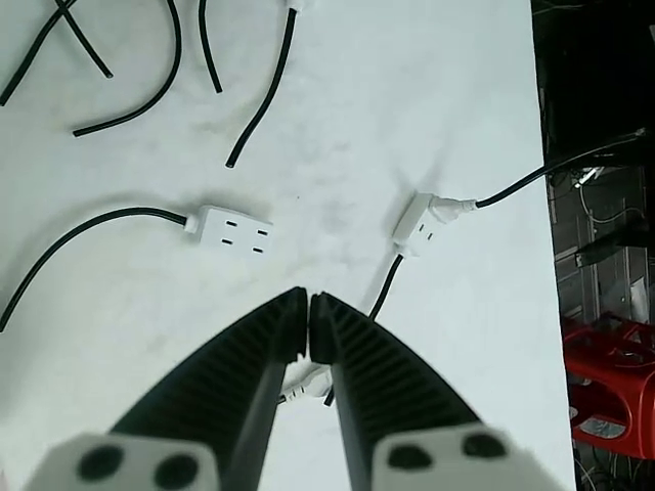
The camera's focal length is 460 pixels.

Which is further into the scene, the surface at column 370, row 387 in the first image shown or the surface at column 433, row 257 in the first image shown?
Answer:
surface at column 433, row 257 in the first image shown
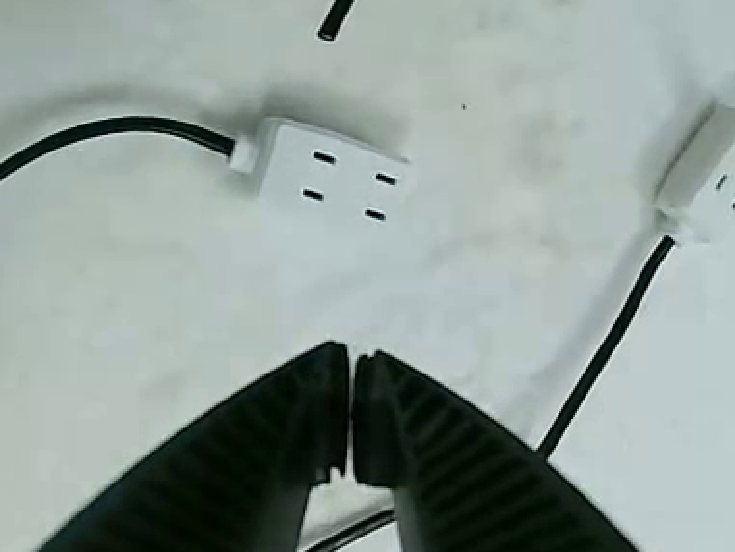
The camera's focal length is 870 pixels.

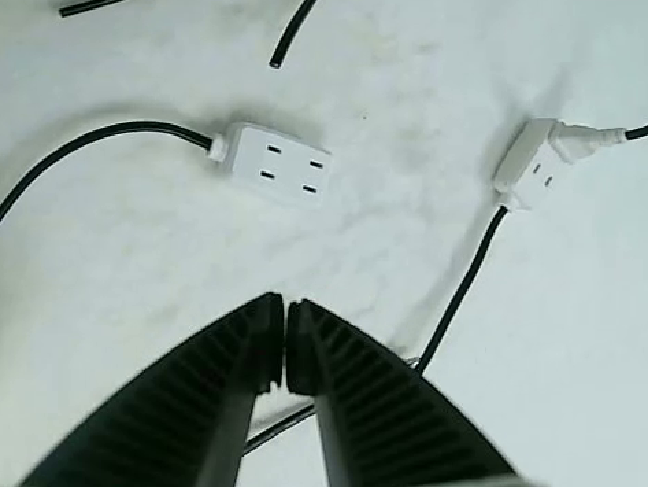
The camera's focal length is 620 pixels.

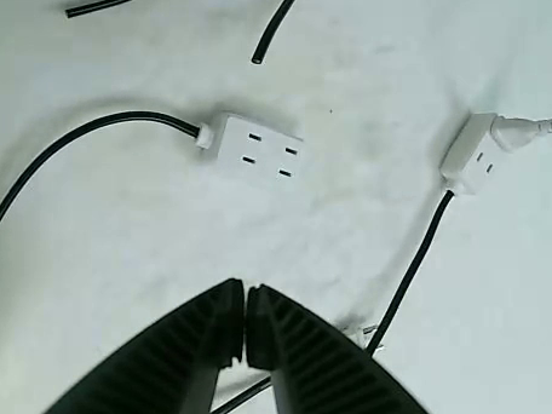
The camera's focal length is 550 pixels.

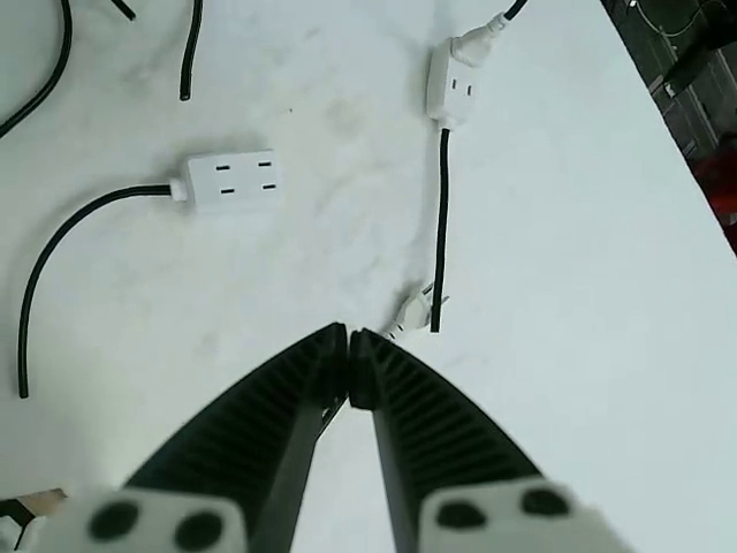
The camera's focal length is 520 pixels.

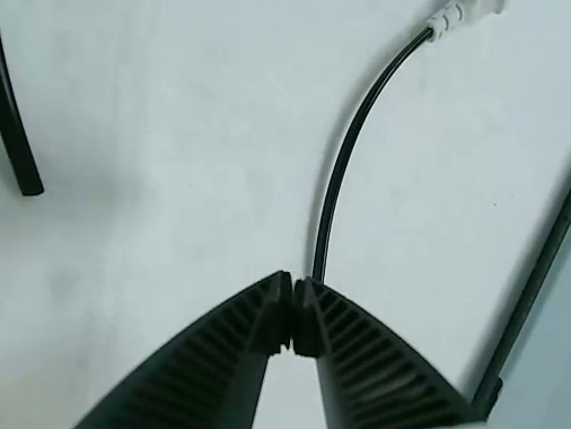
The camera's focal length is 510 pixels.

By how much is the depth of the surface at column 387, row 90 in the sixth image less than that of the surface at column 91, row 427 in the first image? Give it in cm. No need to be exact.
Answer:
7
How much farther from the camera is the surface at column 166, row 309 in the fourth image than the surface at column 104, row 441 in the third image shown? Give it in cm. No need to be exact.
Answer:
19
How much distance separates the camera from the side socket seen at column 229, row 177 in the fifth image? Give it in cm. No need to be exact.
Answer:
25
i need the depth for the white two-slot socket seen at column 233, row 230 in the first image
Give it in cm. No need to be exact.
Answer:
29
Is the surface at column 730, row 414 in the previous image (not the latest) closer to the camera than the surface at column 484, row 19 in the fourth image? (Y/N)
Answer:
N.
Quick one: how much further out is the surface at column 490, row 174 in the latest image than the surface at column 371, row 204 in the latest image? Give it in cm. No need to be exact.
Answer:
4
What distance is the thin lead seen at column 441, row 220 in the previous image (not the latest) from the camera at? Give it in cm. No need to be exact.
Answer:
32
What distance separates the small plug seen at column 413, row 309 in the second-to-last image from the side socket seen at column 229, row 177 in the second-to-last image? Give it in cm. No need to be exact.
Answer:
14
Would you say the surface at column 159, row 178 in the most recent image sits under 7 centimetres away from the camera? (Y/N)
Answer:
N.
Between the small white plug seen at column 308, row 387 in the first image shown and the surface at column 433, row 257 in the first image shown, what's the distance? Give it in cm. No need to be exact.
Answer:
14
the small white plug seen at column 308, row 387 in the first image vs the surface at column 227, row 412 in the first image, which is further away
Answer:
small white plug seen at column 308, row 387 in the first image
